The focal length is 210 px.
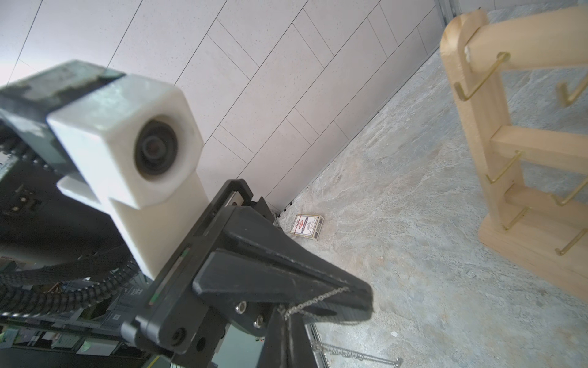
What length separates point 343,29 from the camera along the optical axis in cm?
54.3

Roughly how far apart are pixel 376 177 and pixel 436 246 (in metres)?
0.195

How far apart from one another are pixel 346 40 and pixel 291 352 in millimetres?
676

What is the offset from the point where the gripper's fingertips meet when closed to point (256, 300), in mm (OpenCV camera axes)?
(-15, -2, 8)

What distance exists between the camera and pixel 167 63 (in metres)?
0.488

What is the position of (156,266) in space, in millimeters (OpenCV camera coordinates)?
(-72, 37, 116)

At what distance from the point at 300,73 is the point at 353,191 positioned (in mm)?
337

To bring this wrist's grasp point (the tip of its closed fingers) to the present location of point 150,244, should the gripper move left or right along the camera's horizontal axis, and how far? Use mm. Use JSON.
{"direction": "left", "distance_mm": 70}

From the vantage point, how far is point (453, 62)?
14.2 centimetres

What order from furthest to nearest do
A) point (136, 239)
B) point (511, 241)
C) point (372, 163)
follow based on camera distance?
1. point (372, 163)
2. point (511, 241)
3. point (136, 239)

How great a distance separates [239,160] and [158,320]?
0.587m

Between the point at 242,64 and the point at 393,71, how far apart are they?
1.474 ft

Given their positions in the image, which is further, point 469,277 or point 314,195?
point 314,195

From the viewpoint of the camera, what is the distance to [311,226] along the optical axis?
542 millimetres

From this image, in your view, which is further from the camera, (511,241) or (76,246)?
(511,241)

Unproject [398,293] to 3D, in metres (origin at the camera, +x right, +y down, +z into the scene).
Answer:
(0.189, 0.152, 0.343)

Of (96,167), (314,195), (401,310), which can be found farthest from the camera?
(314,195)

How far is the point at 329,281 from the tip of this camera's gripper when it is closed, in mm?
25

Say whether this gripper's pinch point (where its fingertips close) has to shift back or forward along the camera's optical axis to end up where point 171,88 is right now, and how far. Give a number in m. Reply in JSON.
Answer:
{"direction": "back", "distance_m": 0.021}

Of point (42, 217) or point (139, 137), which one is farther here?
point (42, 217)

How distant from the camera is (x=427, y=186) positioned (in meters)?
0.391

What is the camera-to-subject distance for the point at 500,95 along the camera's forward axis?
16.4 centimetres

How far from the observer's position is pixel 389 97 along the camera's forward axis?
2.136 feet

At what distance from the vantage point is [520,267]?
0.852 ft

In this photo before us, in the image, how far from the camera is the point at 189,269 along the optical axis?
0.112 m

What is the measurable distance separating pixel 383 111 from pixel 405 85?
8.2 cm

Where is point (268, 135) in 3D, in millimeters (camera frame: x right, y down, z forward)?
(-50, -172, 636)
